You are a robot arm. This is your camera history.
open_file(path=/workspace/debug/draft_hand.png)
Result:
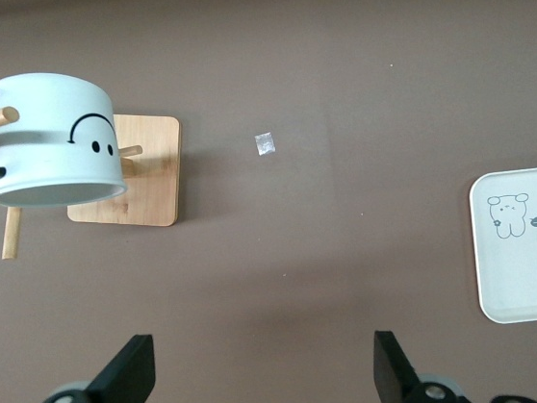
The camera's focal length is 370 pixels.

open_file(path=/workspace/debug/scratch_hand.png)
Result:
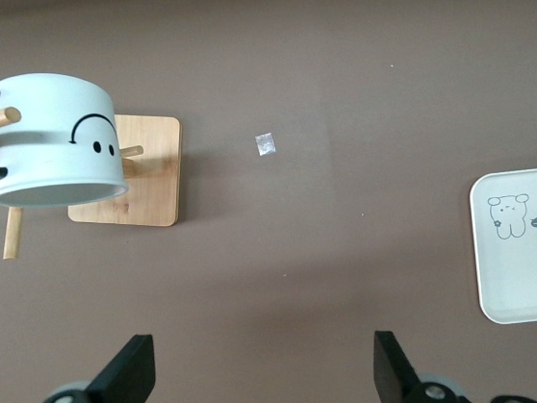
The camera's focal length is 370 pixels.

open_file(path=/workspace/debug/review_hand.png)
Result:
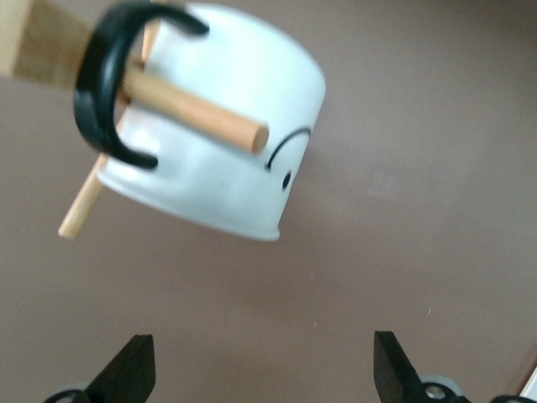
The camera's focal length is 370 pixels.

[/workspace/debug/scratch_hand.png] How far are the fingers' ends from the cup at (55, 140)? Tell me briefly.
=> Roughly 216mm.
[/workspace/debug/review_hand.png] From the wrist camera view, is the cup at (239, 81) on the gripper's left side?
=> Yes
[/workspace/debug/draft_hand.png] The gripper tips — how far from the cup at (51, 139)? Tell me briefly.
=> Approximately 217mm.
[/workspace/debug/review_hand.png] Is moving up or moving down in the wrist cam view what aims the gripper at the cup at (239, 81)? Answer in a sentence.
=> I'd say up.
